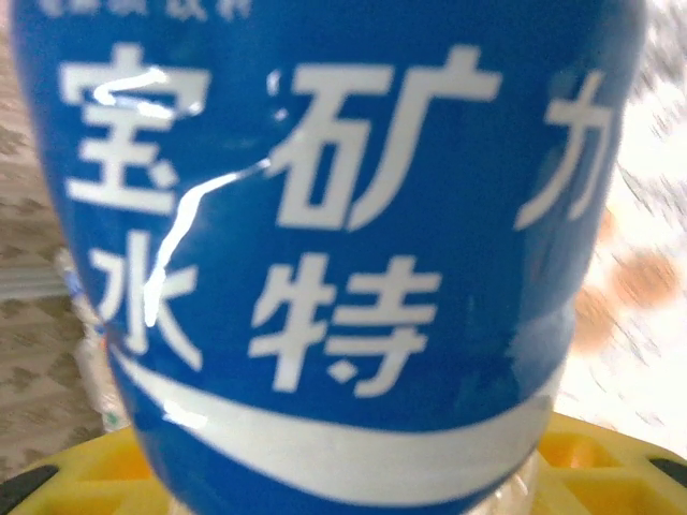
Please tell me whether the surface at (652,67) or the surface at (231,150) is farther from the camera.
the surface at (652,67)
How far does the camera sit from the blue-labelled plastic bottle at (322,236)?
It's about 4.9 cm away.
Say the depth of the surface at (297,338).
Maybe 5.1 cm.
